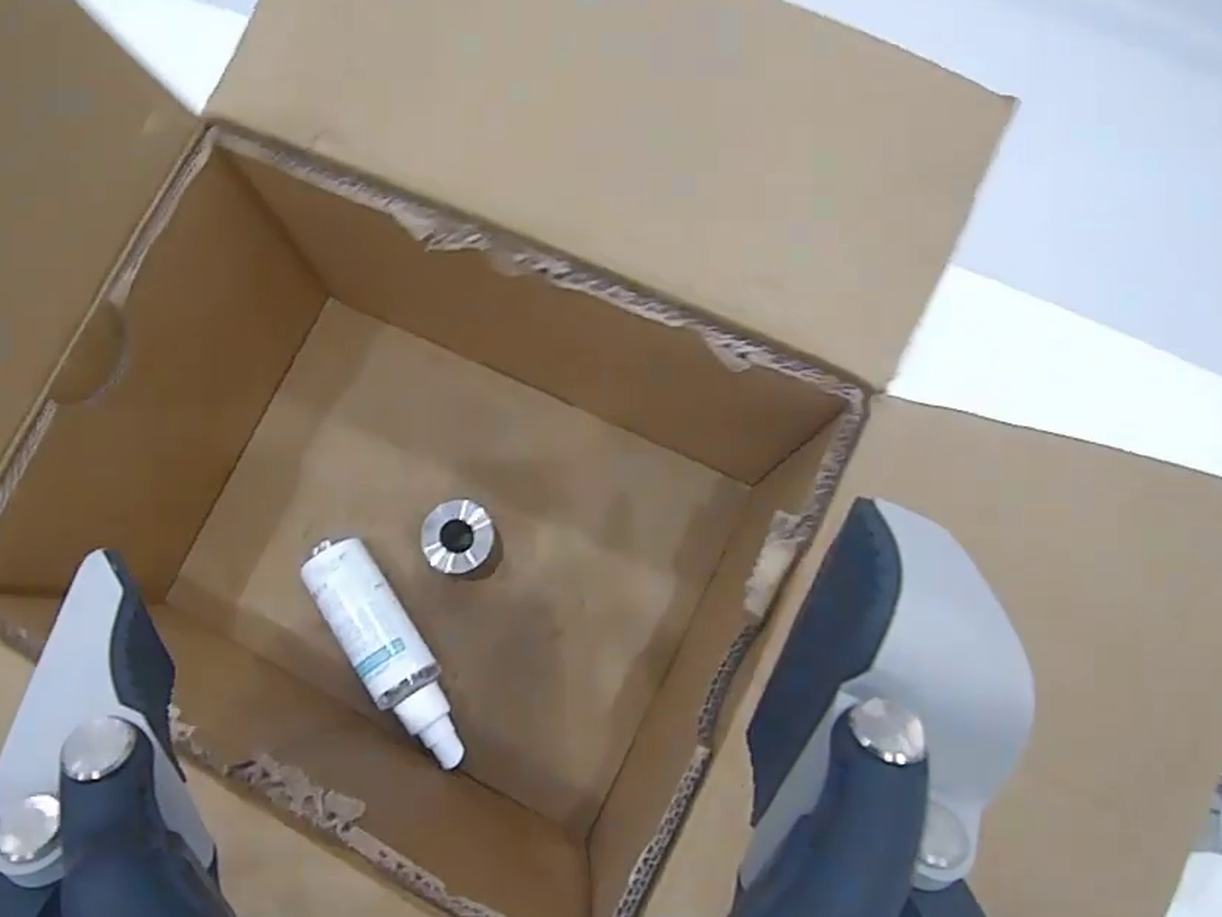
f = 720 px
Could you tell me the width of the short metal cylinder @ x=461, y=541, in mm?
That'd be about 42 mm.

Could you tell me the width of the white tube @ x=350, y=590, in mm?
That'd be about 38 mm.

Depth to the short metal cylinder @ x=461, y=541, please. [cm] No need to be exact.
Its depth is about 40 cm.

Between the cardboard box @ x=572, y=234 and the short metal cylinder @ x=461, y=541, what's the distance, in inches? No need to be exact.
About 7 in apart.

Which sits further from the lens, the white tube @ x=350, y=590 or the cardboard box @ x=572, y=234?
The white tube, I'd say.

